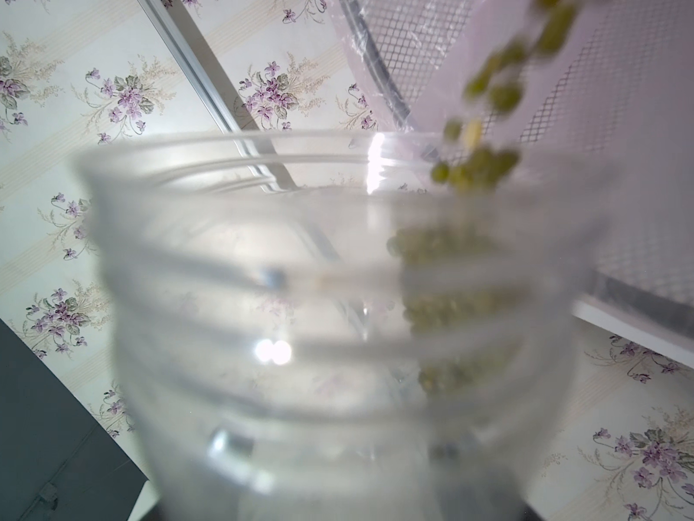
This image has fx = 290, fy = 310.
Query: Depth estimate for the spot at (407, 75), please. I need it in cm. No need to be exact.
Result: 15 centimeters.
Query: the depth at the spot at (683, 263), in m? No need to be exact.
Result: 0.09 meters.
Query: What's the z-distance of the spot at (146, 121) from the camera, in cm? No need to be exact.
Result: 52 centimeters.
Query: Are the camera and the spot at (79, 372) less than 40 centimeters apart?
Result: No.
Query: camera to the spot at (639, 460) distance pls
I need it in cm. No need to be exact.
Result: 41 centimeters.
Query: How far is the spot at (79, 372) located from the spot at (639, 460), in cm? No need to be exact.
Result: 96 centimeters.
